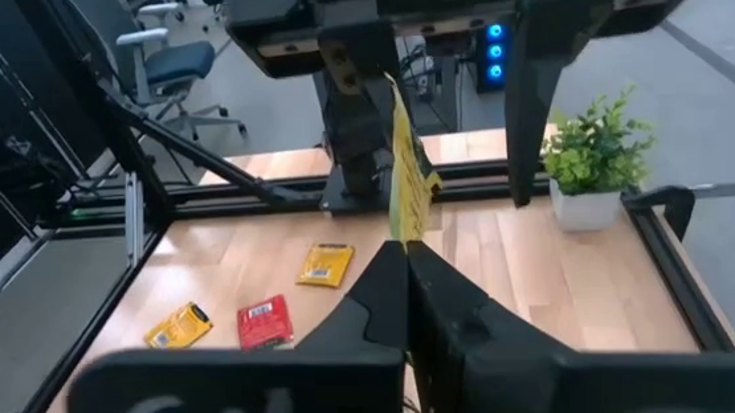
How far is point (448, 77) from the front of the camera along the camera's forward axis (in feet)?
7.151

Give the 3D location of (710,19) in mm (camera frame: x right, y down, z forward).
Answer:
(2276, -1245, 2878)

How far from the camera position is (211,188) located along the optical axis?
0.777m

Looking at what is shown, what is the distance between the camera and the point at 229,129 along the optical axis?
9.436 feet

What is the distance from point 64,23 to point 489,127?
2.052 meters

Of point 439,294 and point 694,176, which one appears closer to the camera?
point 439,294

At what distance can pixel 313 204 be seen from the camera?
696mm

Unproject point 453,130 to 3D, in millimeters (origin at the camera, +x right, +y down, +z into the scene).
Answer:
(432, -386, 2178)

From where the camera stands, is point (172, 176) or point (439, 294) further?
point (172, 176)

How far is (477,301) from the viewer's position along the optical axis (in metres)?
0.076

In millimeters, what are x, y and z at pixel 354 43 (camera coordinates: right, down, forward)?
(-6, -68, 178)

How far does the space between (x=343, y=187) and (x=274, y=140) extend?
2.039 meters

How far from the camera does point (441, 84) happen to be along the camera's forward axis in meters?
2.212

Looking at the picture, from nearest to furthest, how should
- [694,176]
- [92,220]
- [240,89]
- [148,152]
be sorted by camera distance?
[148,152]
[92,220]
[694,176]
[240,89]

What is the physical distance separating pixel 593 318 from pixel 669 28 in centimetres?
326.5

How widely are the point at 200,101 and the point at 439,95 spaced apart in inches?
77.81

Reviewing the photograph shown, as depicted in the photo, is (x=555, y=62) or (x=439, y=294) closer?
(x=439, y=294)

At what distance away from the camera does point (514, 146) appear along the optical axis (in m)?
0.175

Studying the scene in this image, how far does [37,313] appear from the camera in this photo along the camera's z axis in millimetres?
1901

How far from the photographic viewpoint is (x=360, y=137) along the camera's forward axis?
1.942 feet

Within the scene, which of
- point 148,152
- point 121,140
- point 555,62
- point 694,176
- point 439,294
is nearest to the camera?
point 439,294

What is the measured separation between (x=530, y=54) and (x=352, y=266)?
1.505 ft

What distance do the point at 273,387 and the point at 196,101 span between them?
3602 millimetres
